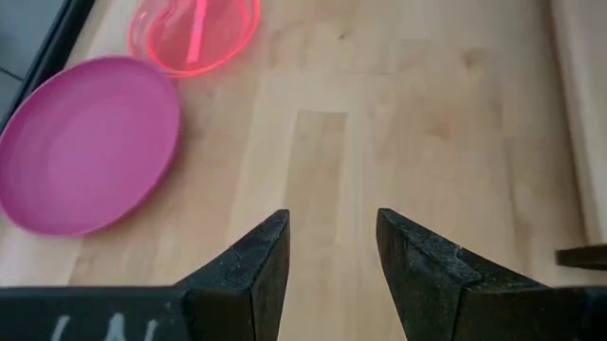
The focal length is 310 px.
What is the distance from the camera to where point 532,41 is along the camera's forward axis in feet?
0.971

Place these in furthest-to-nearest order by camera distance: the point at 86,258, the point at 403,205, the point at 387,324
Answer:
the point at 86,258
the point at 403,205
the point at 387,324

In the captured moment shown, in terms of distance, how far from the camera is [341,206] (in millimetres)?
264

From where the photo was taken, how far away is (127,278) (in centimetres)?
26.8

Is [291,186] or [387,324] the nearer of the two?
[387,324]

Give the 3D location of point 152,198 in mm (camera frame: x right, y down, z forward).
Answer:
(-147, 24, 292)

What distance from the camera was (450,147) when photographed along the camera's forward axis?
269 mm

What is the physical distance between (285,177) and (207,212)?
7.8 cm

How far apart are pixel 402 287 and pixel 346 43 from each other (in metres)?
0.295

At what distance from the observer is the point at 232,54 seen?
1.106ft

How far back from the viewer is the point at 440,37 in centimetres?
31.2

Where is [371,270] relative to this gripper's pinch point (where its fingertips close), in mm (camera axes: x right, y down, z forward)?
(41, 58, 133)

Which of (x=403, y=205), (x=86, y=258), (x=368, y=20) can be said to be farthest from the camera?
(x=368, y=20)

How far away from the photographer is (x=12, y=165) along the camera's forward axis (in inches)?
11.90

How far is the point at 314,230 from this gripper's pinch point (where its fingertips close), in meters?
0.153

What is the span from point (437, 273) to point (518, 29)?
0.342 m

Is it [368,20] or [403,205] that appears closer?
[403,205]

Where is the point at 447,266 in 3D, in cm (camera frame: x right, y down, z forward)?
(3.0, 2.0, 6.5)

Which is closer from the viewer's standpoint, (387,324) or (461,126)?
(387,324)

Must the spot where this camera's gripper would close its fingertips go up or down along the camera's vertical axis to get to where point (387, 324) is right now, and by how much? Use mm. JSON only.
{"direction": "down", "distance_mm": 94}

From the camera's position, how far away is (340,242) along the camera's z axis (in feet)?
0.831

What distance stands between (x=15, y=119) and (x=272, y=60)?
0.270 meters

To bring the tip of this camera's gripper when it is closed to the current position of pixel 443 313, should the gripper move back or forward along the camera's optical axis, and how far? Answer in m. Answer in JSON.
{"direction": "back", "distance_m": 0.045}

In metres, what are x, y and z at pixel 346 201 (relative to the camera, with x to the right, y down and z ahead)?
(0.035, 0.024, 0.265)

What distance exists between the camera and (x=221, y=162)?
296mm

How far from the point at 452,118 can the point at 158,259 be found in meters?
0.292

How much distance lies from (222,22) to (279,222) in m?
0.342
